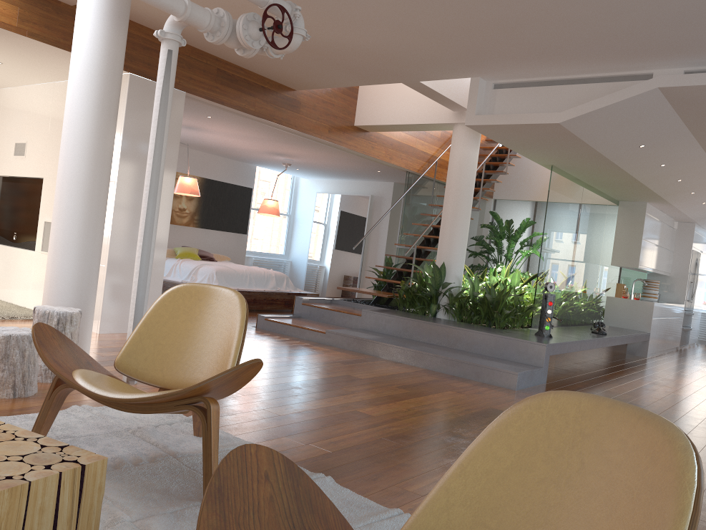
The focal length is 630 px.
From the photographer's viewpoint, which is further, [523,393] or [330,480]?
[523,393]

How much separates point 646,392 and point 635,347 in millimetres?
3579

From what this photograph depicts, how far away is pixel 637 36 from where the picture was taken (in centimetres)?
441

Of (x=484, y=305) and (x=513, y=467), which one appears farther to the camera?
(x=484, y=305)

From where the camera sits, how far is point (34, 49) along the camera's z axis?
510 cm

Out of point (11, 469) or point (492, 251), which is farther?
point (492, 251)

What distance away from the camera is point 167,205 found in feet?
19.4

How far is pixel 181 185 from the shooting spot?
27.2 feet

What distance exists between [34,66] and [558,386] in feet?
18.2

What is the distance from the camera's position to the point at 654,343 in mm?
9585

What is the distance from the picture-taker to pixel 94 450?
268 centimetres

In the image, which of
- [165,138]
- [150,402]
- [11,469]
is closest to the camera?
[11,469]

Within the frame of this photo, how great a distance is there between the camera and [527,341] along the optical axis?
5.88 meters

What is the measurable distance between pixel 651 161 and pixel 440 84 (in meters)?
2.50

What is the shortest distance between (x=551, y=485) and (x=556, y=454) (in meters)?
0.06

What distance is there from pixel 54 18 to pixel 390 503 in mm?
4455

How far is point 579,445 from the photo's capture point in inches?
49.5

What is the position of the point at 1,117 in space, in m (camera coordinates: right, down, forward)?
(-3.80, -1.60, 6.86)

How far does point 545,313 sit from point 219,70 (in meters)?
4.05

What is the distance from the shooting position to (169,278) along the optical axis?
9010mm

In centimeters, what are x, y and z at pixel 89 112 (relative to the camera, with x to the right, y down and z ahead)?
(-171, -99, 411)

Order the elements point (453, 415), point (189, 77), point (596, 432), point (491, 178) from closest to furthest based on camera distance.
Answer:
1. point (596, 432)
2. point (453, 415)
3. point (189, 77)
4. point (491, 178)

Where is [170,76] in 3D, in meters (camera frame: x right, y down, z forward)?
(-1.11, -1.15, 3.86)
